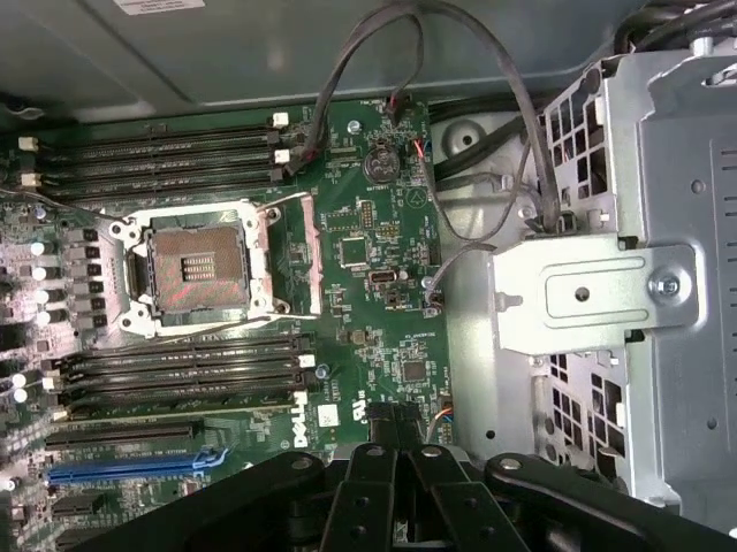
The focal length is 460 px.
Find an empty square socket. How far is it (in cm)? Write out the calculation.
Position in the image: (190, 270)
Opposite edges: (149, 272), (247, 265)
Span in the image = √((247 − 149)² + (272 − 265)²) = 98 px
True span ≈ 5.9 cm
Distance = focal length × true span / span in the image = 460 × 5.9 / 98 = 27.7 cm
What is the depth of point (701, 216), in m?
0.19
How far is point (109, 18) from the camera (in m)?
0.17
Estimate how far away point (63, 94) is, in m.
0.23
